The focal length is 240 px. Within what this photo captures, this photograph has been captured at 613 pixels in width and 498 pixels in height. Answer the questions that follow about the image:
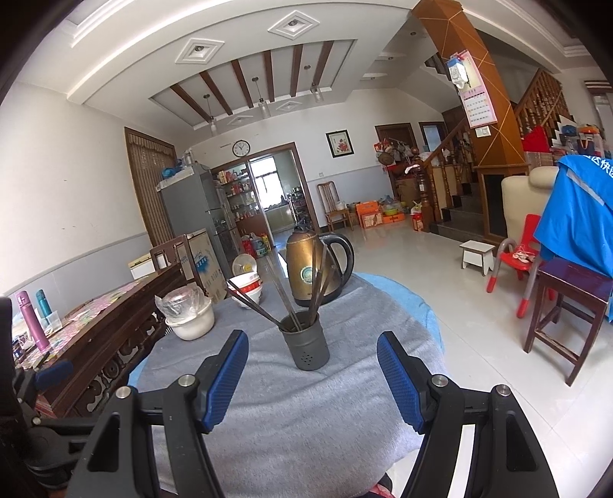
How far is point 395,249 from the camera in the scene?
271.6 centimetres

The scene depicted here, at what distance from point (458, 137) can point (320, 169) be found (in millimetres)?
2764

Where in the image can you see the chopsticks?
(287,302)

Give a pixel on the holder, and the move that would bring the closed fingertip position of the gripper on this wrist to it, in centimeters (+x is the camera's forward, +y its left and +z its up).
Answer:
(305,347), offset (28.8, 0.9, -10.5)

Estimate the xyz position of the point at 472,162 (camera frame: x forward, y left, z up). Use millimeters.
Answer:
(2631, -2435, 1604)

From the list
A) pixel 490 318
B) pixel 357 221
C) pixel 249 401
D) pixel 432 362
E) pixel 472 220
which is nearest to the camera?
pixel 432 362

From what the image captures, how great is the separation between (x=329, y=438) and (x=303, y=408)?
81 millimetres

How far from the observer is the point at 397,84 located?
12.245 feet

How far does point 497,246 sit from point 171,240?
280.0cm

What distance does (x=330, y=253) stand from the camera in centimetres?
69.2

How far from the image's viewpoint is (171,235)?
2811 mm

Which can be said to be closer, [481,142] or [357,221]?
[481,142]

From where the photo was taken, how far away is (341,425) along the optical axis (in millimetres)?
298

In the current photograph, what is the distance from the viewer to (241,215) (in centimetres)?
455.4

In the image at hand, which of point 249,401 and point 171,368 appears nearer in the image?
point 249,401

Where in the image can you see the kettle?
(307, 268)

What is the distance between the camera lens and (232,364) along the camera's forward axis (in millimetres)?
98

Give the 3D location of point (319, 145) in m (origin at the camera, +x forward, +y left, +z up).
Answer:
(4.336, -0.190, 2.539)

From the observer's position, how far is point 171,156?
3.220 meters

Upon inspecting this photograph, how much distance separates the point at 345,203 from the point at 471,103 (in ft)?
11.497
